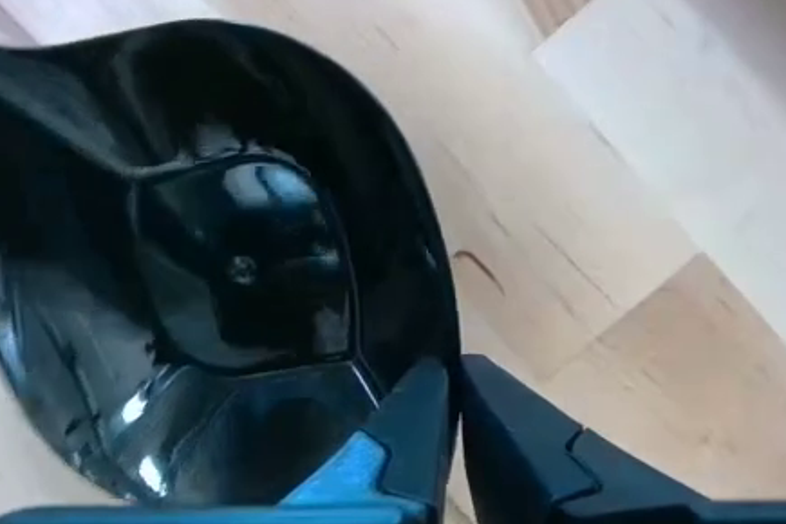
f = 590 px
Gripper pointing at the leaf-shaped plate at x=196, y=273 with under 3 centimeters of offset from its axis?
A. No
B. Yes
A. No
